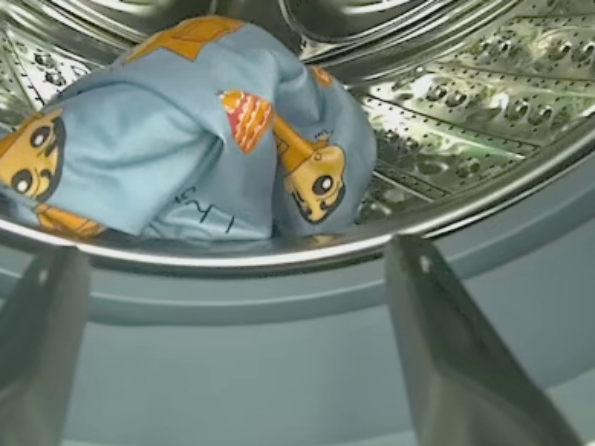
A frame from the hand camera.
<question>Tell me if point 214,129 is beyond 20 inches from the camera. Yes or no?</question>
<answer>No.</answer>
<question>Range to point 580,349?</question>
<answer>About 7.1 inches.</answer>
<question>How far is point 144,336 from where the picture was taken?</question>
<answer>About 9.3 inches.</answer>
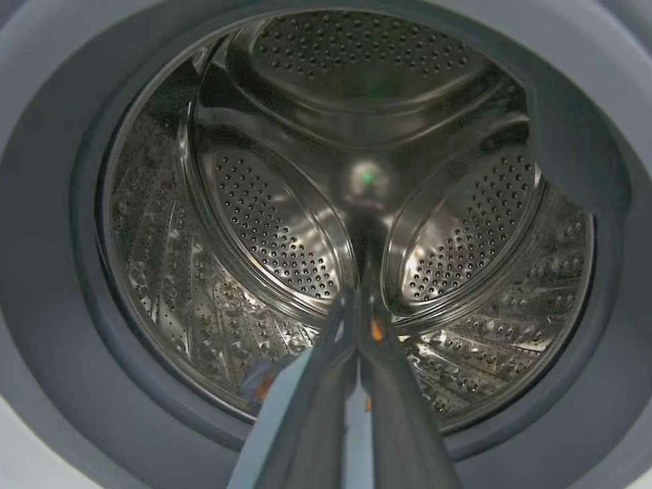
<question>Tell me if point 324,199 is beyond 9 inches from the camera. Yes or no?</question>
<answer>Yes.</answer>
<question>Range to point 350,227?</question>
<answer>About 16.7 inches.</answer>
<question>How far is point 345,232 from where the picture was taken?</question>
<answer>About 16.7 inches.</answer>
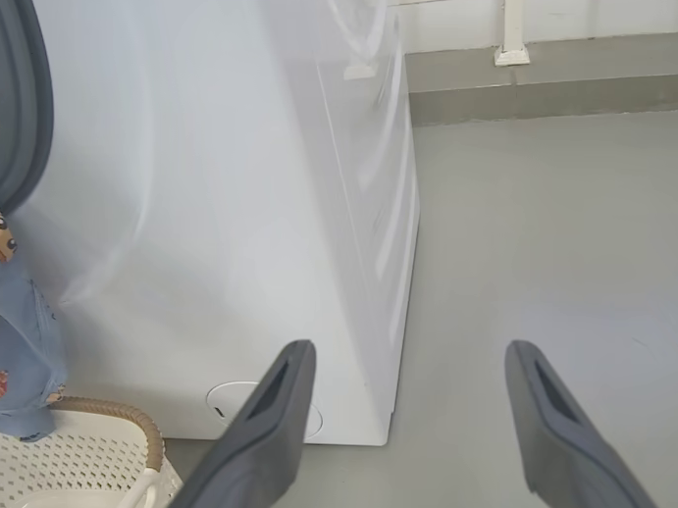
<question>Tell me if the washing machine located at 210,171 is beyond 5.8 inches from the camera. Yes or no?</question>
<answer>Yes.</answer>
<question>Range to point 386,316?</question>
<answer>About 18.0 inches.</answer>
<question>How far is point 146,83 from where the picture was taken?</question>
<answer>About 9.9 inches.</answer>
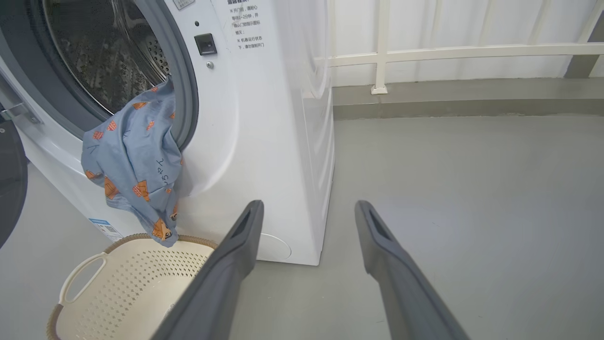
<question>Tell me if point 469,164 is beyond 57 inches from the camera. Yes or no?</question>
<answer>No.</answer>
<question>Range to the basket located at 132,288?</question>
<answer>About 19.7 inches.</answer>
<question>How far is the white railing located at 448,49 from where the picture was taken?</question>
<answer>About 34.5 inches.</answer>
